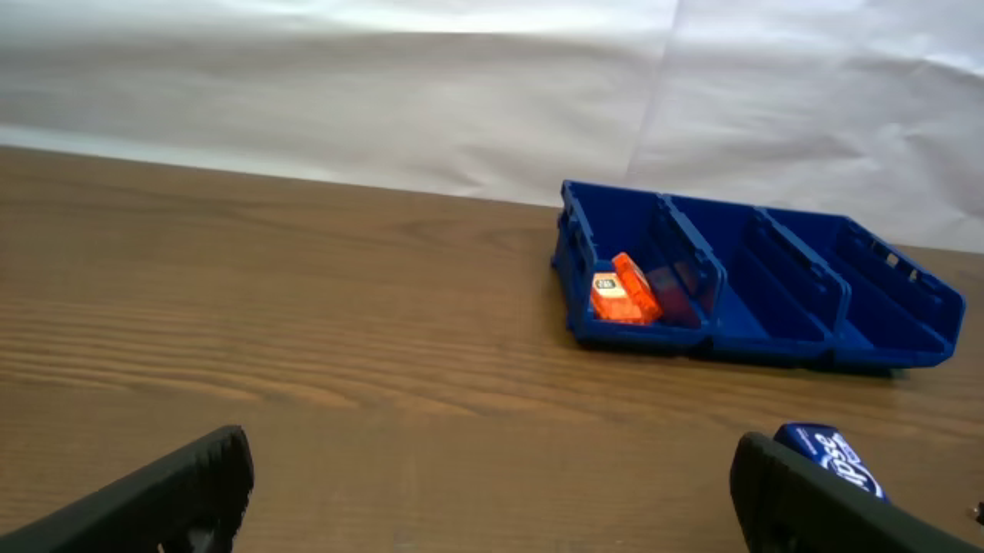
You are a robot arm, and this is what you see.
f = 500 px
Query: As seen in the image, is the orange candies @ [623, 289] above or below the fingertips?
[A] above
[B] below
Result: [A] above
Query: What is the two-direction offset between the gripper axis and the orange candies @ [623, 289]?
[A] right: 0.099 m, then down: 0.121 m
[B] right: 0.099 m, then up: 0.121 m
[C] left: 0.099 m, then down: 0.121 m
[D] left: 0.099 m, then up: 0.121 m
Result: [A] right: 0.099 m, then down: 0.121 m
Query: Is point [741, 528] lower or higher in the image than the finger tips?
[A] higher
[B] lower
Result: [B] lower
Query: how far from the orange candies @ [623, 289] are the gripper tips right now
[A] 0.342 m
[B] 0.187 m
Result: [A] 0.342 m
